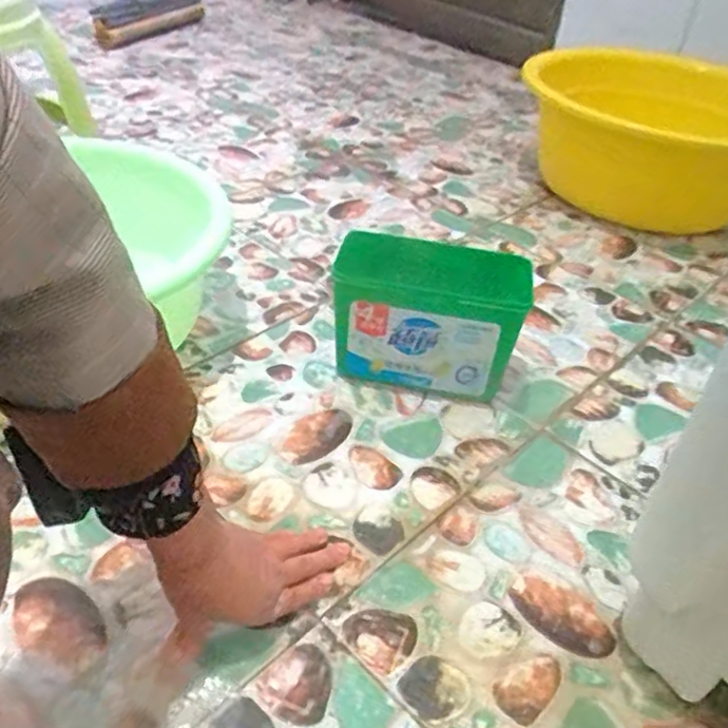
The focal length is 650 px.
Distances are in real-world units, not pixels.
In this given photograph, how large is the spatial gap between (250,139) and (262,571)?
33.77 inches

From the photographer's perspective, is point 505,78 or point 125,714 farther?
point 505,78

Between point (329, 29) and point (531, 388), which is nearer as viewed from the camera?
point (531, 388)

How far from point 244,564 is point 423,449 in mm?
234

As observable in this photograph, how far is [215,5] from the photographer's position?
6.307ft

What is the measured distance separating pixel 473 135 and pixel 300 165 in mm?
367

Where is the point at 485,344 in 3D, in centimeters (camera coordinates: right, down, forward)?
(11.5, -1.8, 61.6)

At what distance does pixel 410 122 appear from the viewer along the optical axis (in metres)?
1.27

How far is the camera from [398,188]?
1048 mm

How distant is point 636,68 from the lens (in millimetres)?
1019

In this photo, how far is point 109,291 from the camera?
0.29 meters

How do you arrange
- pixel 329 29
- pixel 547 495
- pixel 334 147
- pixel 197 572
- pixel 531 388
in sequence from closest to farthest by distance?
pixel 197 572
pixel 547 495
pixel 531 388
pixel 334 147
pixel 329 29

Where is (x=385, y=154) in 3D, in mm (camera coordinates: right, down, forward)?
(38, -366, 1140)

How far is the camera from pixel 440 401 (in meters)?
0.66

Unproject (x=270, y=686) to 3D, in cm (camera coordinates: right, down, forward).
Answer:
(-6.3, 21.8, 44.2)

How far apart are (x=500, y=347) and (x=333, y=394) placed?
0.570ft

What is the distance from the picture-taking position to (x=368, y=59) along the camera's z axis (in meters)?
1.61

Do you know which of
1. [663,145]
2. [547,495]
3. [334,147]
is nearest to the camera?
[547,495]

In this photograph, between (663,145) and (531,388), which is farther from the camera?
(663,145)

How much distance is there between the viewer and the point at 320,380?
68.2cm

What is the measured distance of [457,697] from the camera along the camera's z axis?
44.5cm

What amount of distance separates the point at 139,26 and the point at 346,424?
1198mm

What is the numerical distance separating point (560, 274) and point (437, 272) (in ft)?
1.04
